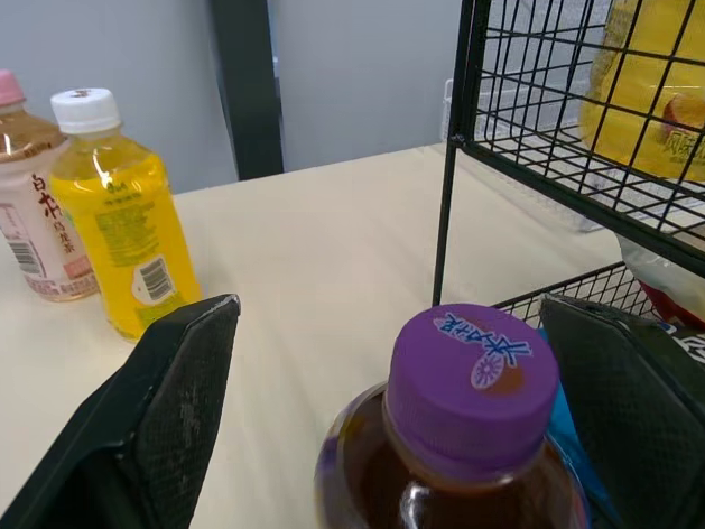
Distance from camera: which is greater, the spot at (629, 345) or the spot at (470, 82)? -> the spot at (470, 82)
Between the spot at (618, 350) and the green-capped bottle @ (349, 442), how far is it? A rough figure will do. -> not in view
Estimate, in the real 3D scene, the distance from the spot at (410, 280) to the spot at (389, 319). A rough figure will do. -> approximately 5 centimeters
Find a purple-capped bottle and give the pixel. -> (469, 377)
